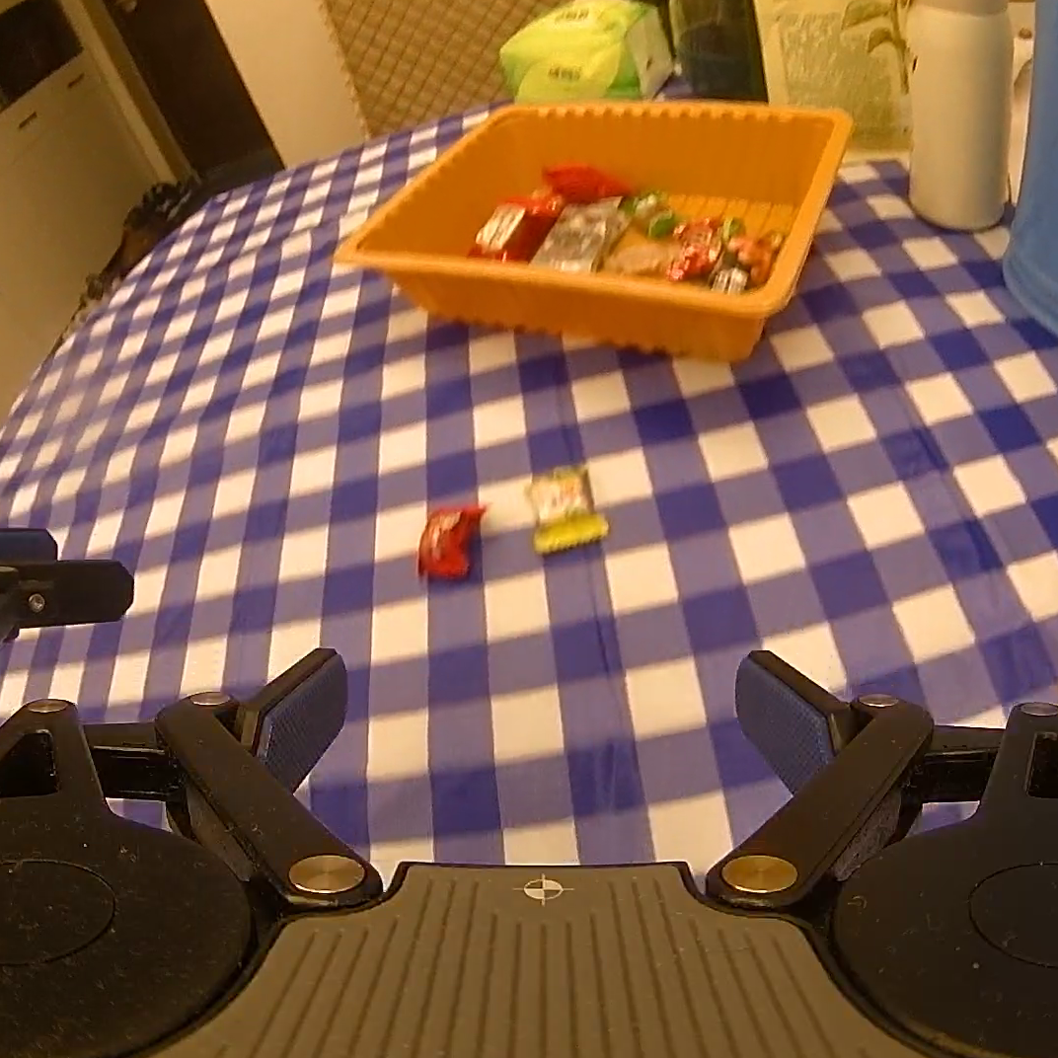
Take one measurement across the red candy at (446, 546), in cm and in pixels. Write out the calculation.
Real size ≈ 3.3 cm
Edges: (439, 577), (456, 507)
Size in pixels = √((456 - 439)² + (577 - 507)²) = 72 px
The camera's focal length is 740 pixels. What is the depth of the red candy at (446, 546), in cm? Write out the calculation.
Distance from the camera = focal length × real size / size in pixels = 740 × 3.3 / 72 = 33.9 cm
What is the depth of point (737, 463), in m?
0.332
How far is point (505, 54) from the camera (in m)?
0.605
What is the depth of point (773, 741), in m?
0.112
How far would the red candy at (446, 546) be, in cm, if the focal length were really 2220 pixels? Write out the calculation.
Distance from the camera = focal length × real size / size in pixels = 2220 × 3.3 / 72 = 101.8 cm
